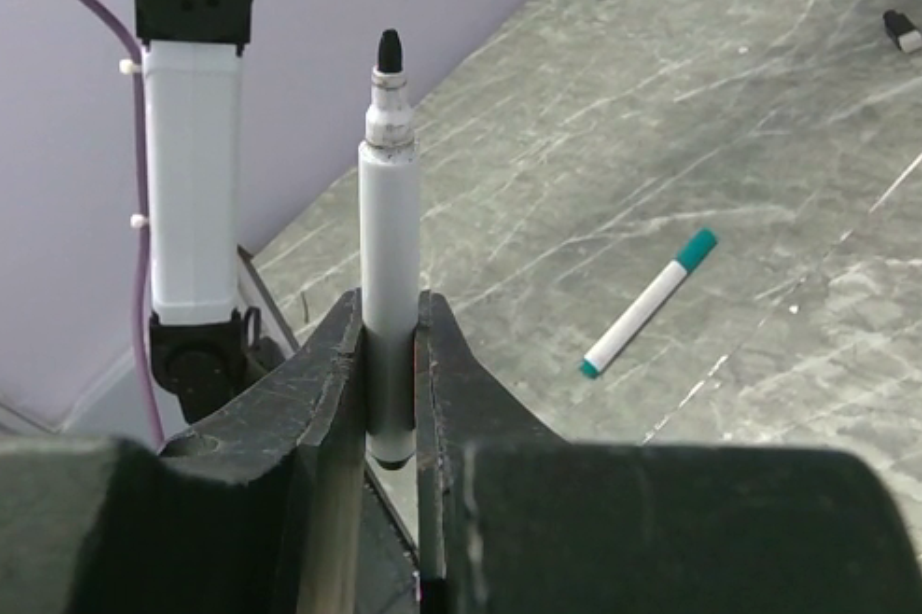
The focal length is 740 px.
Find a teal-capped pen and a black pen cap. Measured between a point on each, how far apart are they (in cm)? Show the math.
Teal-capped pen: at (648, 305), depth ≈ 46.3 cm
Black pen cap: at (904, 28), depth ≈ 48.6 cm
Gap in the image plane ≈ 25.6 cm
Depth gap = 48.6 - 46.3 = 2.3 cm
Total distance = √(gap in the image plane² + depth gap²) = √(25.6² + 2.3²) = 25.7 cm
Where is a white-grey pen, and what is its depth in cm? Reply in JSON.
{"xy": [389, 245], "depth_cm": 11.5}
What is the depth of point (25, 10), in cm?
67.3
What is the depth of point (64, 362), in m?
0.796
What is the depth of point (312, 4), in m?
0.785
